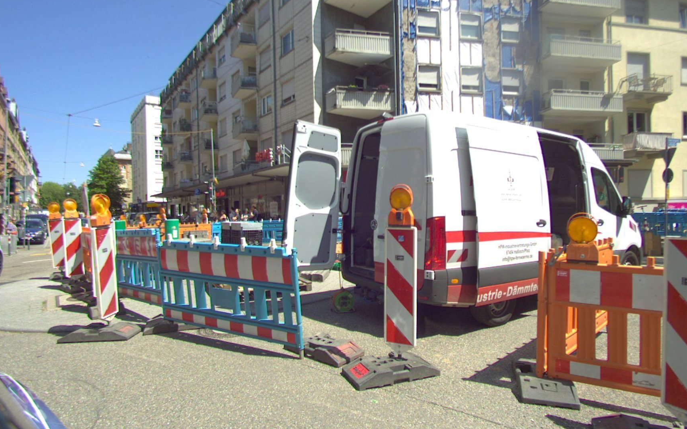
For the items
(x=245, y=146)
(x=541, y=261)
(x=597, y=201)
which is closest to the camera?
(x=541, y=261)

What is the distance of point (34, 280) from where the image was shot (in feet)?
27.8

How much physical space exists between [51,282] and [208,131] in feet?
95.6

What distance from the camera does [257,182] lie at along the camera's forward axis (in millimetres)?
27108

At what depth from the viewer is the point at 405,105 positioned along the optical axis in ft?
15.4

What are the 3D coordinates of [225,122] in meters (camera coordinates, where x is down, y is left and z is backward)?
(-7.01, 9.28, -31.50)

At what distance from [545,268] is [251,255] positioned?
5664mm

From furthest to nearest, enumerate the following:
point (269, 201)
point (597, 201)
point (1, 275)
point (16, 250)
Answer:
point (269, 201) > point (16, 250) > point (1, 275) > point (597, 201)

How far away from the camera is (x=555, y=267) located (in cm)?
458

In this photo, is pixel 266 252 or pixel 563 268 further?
pixel 266 252

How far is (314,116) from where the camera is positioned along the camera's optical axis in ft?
16.1

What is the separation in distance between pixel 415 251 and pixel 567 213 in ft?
6.42

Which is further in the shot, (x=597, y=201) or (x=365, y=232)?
(x=597, y=201)

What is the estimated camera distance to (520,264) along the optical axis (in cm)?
420

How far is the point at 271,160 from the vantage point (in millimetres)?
21326

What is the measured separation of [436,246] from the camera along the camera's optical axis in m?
3.23

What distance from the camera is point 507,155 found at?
4225 millimetres

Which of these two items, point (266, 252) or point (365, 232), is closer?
point (365, 232)

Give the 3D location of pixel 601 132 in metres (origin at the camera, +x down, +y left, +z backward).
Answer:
(-1.22, -3.97, -6.05)

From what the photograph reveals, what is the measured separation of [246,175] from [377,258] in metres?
20.3

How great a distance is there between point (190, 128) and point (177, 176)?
334 inches

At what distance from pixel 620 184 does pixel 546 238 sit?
2.35m

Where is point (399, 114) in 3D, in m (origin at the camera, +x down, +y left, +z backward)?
(-1.21, -0.70, -4.97)
